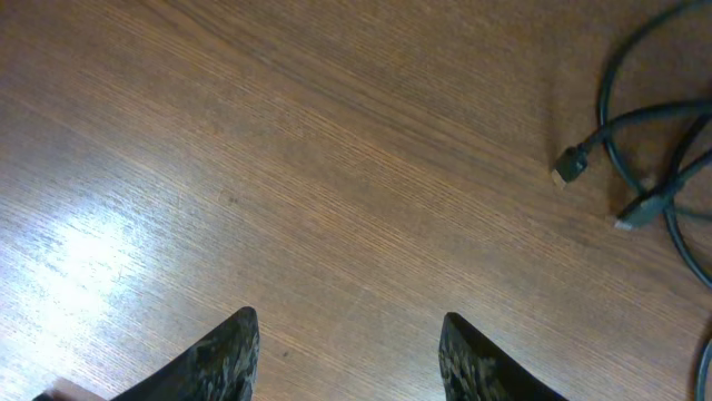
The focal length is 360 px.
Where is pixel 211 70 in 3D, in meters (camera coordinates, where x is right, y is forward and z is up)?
(-0.102, 0.253, 0.092)

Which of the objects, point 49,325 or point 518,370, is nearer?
point 518,370

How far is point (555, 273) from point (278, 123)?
222 mm

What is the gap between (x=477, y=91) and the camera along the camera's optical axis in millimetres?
240

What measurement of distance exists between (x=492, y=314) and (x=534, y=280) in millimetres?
39

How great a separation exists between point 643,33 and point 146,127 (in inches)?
13.47

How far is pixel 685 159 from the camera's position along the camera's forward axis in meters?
0.236

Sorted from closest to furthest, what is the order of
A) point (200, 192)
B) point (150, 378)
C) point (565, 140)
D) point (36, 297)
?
point (150, 378)
point (565, 140)
point (200, 192)
point (36, 297)

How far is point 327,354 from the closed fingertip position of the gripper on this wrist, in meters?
0.200

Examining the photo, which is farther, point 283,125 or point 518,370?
point 283,125

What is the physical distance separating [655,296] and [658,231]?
0.047m

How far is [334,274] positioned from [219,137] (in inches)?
5.08

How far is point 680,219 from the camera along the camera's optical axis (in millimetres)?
241

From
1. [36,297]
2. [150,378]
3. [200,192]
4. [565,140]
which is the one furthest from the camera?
[36,297]

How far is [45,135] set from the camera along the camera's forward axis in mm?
270

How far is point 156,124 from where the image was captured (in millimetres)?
261

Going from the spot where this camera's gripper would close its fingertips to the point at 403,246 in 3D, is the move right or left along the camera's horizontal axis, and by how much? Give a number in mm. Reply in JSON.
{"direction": "right", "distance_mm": 34}

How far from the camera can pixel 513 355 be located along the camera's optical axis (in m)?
0.264

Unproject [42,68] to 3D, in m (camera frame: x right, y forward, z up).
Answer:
(-0.230, 0.262, 0.097)

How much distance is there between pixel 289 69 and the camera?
248 millimetres

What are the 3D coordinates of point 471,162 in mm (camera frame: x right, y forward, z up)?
(78, 247, 27)

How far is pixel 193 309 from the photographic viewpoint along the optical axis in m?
0.280

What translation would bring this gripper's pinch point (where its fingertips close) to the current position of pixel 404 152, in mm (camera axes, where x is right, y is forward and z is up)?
(34, 155, 68)

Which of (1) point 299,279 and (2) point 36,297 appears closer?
(1) point 299,279

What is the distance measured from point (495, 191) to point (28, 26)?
35.4 centimetres

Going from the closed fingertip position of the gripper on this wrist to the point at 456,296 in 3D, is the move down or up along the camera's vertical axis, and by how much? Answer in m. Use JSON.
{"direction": "down", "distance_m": 0.035}

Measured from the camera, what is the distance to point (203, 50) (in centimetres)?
25.1
